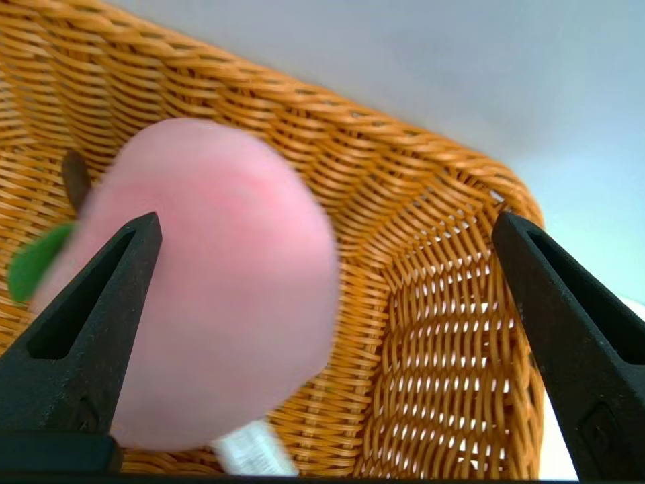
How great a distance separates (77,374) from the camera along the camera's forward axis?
0.066 metres

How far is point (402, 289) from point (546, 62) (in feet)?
0.404

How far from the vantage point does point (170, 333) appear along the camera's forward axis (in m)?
0.130

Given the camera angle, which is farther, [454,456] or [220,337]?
[454,456]

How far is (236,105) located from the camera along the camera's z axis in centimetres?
18.1

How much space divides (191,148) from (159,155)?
0.036 feet

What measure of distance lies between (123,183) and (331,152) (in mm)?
91

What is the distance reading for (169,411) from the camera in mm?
133

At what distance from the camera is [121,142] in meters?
0.206

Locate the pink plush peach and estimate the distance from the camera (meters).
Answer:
(218, 282), 0.132 meters

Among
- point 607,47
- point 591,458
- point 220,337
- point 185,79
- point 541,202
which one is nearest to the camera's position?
point 591,458

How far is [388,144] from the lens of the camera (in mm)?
190

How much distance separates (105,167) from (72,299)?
161 millimetres

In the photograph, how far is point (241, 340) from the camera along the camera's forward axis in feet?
0.437

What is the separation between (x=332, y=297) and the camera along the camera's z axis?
0.158 m

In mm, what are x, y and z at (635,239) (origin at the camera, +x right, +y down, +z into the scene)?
(178, -1, 262)

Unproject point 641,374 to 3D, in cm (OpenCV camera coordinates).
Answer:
(5.1, 2.1, 7.4)

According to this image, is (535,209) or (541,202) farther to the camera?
(541,202)
